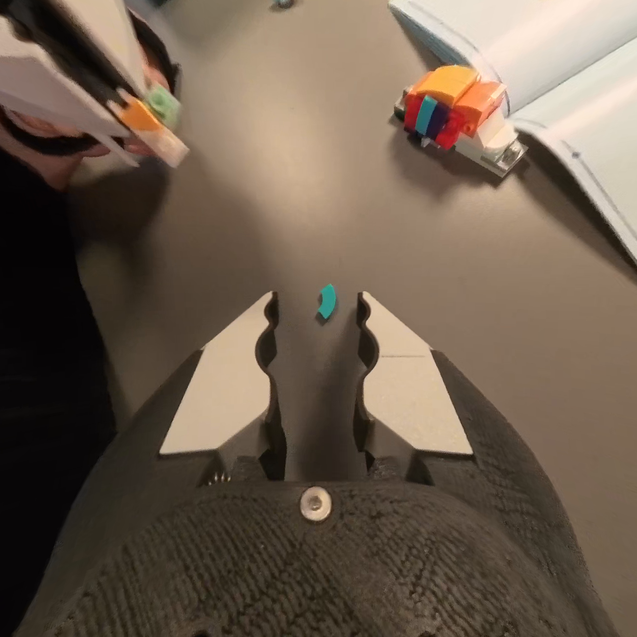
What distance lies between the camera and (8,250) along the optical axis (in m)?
0.184

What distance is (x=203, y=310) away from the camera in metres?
0.185

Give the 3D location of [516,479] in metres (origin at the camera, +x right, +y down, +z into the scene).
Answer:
(0.042, 0.035, 0.057)

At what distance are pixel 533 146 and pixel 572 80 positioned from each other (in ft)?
0.131

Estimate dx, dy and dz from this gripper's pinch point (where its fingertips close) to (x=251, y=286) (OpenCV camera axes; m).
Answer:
(-0.044, -0.008, 0.026)

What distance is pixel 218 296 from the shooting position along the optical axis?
0.184 m

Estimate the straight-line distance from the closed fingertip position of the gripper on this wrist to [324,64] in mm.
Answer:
175

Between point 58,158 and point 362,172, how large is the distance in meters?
0.238

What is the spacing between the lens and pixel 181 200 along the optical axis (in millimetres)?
207

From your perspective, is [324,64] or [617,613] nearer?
[617,613]

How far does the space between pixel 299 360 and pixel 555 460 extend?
13.4cm

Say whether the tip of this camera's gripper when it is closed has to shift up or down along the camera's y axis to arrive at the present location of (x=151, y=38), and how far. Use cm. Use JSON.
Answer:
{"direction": "up", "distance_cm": 12.4}

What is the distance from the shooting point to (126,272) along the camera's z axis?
0.682 feet

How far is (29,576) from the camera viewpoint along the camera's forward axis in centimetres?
12.4

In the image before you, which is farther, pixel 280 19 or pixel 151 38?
pixel 280 19

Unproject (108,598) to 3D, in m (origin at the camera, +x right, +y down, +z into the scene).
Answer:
(-0.031, 0.042, 0.040)

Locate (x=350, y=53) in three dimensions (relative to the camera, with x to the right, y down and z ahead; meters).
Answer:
(0.023, -0.188, 0.190)

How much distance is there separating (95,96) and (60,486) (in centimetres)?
18.3

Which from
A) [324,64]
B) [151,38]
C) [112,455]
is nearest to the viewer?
[112,455]

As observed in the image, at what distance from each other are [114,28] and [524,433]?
22.0cm

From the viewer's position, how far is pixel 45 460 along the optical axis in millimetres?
141

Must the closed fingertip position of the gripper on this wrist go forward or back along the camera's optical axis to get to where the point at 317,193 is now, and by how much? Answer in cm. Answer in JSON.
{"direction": "forward", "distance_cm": 2.5}

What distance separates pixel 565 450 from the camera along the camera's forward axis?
124 mm

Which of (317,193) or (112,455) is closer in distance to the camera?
(112,455)

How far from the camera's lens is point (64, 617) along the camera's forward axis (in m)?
0.039

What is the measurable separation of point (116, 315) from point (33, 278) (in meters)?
0.058

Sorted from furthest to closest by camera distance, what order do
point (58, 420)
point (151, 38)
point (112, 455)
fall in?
point (58, 420), point (151, 38), point (112, 455)
